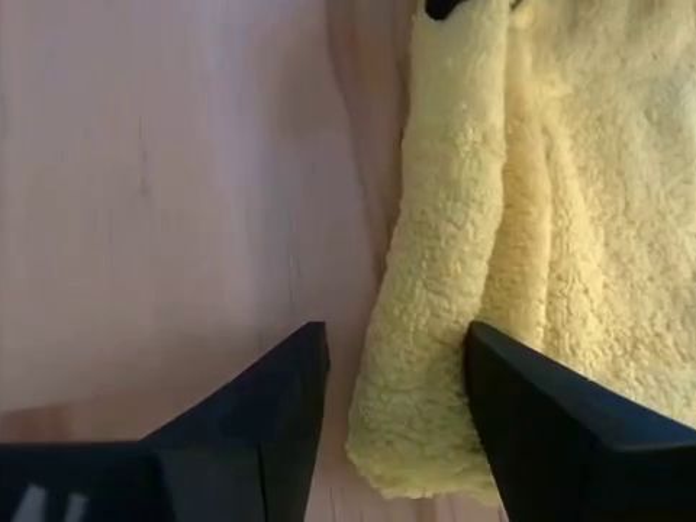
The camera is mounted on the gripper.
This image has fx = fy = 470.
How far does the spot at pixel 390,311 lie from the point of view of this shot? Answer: 10.2 centimetres.
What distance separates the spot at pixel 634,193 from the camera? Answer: 12.9 centimetres.
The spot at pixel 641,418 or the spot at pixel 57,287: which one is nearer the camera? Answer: The spot at pixel 641,418.
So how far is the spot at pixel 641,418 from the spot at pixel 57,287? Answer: 10.1 centimetres.
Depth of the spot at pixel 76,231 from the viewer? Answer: 9.3 centimetres.
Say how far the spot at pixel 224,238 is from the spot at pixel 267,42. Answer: 4.9 centimetres.
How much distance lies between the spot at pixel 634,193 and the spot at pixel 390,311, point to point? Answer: 8.1 centimetres.
